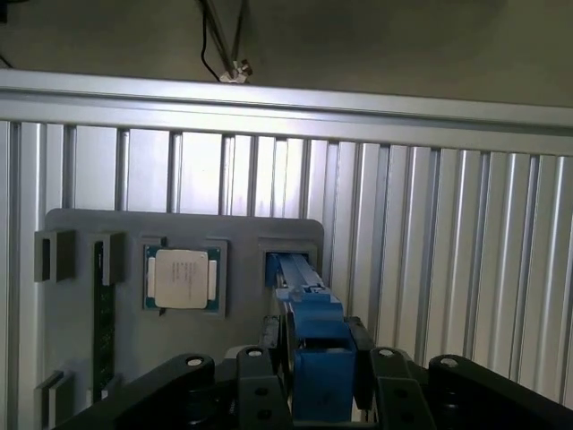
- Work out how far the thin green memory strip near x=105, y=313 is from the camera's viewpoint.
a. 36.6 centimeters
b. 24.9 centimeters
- b.
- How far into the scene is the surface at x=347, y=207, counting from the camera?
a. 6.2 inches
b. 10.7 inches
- b.
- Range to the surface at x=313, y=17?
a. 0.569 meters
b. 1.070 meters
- b.
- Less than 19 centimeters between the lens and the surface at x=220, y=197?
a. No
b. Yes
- a.
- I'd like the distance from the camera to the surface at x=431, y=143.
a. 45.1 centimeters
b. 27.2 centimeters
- b.
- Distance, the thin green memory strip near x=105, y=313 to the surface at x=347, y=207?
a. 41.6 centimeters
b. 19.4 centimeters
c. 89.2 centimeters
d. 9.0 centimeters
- b.
